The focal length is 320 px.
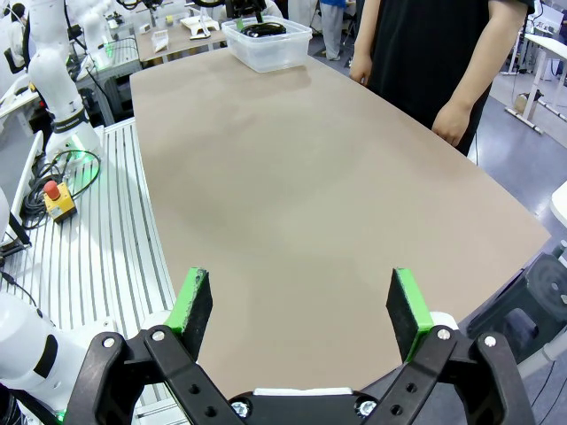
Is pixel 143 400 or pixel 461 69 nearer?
pixel 143 400

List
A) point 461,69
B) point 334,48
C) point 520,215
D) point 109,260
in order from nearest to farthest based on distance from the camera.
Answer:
point 520,215 → point 109,260 → point 461,69 → point 334,48

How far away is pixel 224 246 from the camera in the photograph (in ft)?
1.50

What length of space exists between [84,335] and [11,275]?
1.148 ft

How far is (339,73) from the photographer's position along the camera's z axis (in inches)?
34.53

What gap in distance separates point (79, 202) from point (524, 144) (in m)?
3.03

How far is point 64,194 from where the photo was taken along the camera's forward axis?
70.1 centimetres

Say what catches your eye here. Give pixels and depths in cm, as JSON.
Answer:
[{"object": "emergency stop button", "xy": [58, 197], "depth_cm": 68.9}, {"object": "bin", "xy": [267, 41], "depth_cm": 80.6}, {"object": "bare tan table", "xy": [336, 194], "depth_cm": 52.1}]

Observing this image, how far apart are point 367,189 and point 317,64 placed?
611 mm

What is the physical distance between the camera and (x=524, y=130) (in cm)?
231.2

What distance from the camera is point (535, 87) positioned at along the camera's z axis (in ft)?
7.03

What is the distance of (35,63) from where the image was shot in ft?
1.95

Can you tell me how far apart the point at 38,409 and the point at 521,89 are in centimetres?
467.9

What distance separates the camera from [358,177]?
0.55 metres

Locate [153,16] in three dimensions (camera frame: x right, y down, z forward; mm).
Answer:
(-1373, -2127, 2664)

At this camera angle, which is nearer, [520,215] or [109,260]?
[520,215]

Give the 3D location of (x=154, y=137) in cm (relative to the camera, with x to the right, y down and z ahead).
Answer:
(-30.0, -18.9, 67.7)

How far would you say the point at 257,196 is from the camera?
52.4cm
